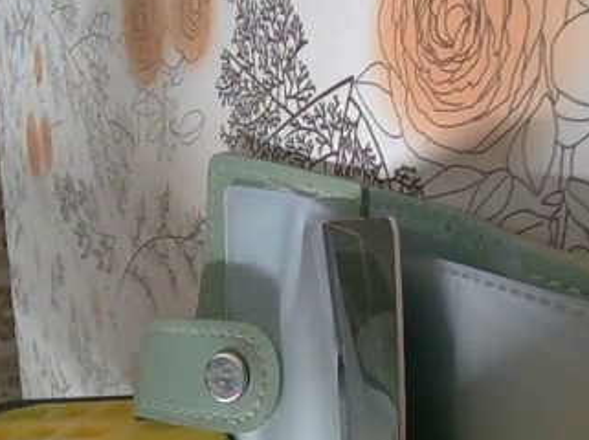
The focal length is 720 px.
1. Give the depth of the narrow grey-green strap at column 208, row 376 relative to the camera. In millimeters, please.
Roughly 143 mm from the viewpoint.
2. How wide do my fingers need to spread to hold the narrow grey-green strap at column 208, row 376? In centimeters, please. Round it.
Just about 2 cm.
